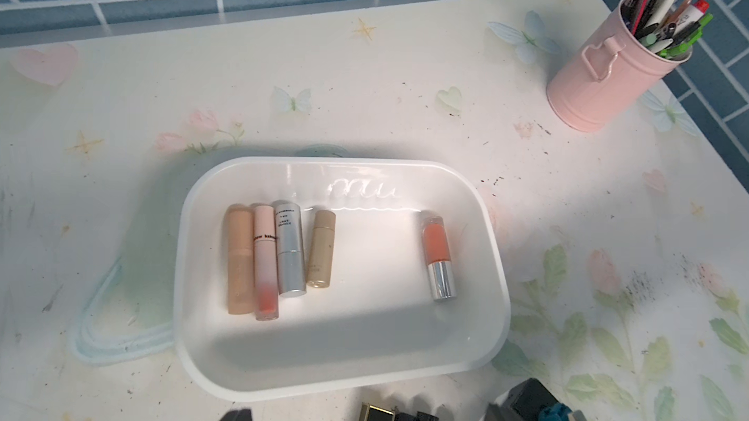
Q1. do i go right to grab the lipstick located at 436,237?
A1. Yes.

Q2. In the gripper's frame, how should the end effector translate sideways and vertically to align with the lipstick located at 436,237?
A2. Right 67 mm / down 85 mm.

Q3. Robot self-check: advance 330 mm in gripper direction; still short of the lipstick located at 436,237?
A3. No.

